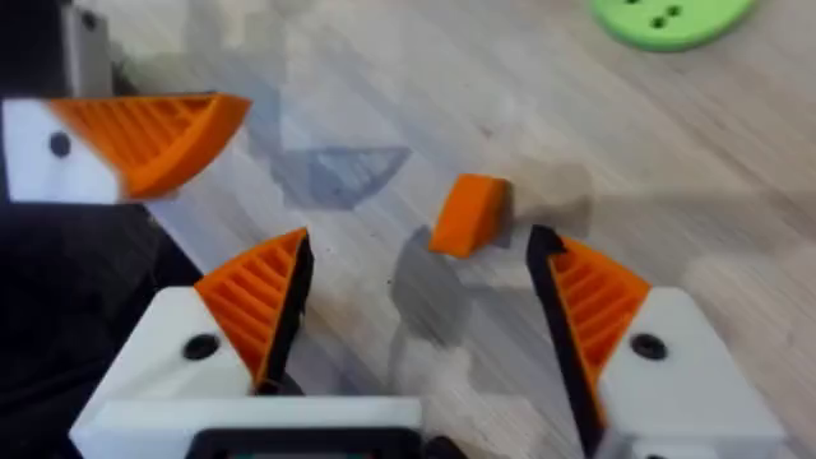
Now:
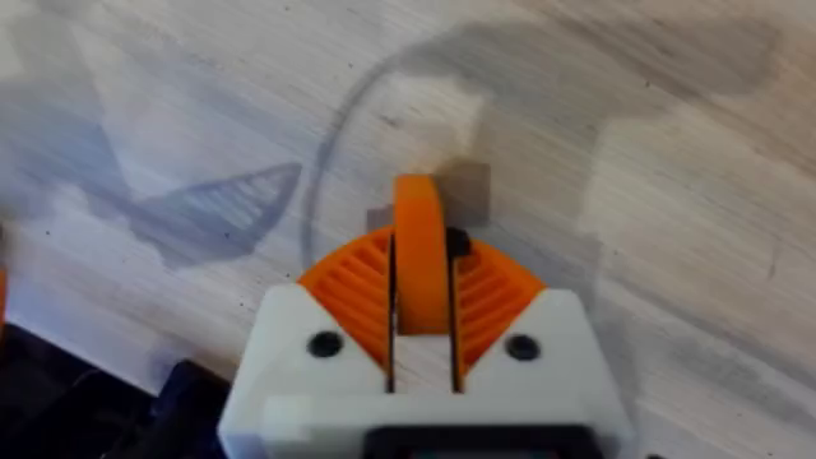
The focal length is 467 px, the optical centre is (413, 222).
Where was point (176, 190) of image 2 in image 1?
[313, 149]
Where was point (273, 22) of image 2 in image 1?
[423, 45]
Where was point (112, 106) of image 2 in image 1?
[293, 80]
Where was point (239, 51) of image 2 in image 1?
[392, 60]
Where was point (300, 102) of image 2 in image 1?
[424, 104]
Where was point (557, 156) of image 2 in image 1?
[612, 188]
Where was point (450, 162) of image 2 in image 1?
[524, 174]
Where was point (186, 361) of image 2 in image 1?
hidden
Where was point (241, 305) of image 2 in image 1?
[328, 250]
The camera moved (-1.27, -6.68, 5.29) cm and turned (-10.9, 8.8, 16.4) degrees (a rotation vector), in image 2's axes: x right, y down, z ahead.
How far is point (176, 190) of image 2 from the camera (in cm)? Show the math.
Same point in image 1: (313, 149)
Lens distortion: small
With the camera's turn undone = (313, 149) rotated by (10.9, -8.8, -16.4) degrees = (197, 95)
Disparity in y = 95 − 190 = -95 px
Pixels from centre = 95 − 222 = -127 px
Depth = (focal length × move down − pixels from centre × move ahead) ÷ disparity = (467 × (-6.68) − (-127) × 5.29) ÷ (-95) = (-3119.56 − (-671.83)) ÷ (-95) = -2447.73 ÷ (-95) = 25.8 cm
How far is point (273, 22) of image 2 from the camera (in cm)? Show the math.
Same point in image 1: (423, 45)
Lens distortion: small
With the camera's turn undone = (423, 45) rotated by (10.9, -8.8, -16.4) degrees = (279, -53)
Disparity in y = -53 − 22 = -75 px
Pixels from centre = -53 − 222 = -275 px
Depth = (focal length × move down − pixels from centre × move ahead) ÷ disparity = (467 × (-6.68) − (-275) × 5.29) ÷ (-75) = (-3119.56 − (-1454.75)) ÷ (-75) = -1664.81 ÷ (-75) = 22.2 cm
